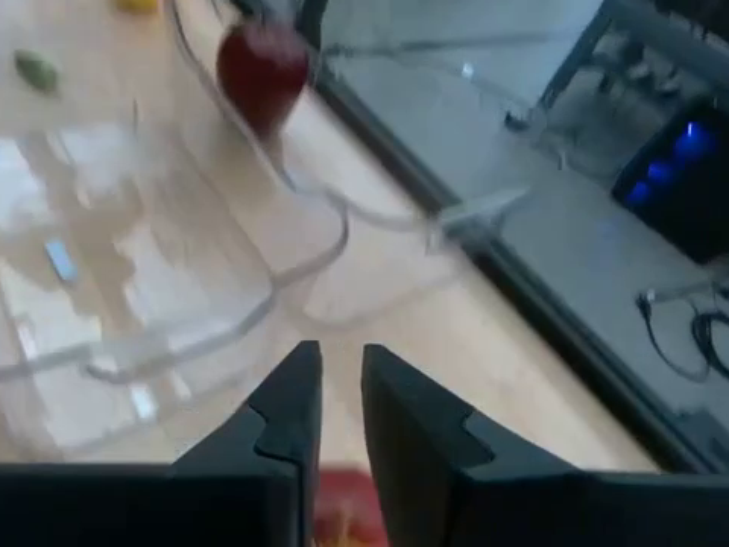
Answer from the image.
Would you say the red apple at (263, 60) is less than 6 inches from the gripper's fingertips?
No.
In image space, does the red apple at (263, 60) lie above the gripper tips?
Yes.
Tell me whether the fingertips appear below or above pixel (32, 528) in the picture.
Above.
